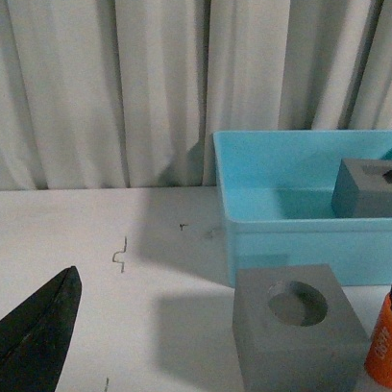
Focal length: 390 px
[INFO] TCP approach distance the round-hole cube at [298, 347]: 11.1 centimetres
[INFO] the round-hole cube at [298, 347] horizontal side vs hand: Right
[INFO] Fingers up or down in cam image for the round-hole cube at [298, 347]: Down
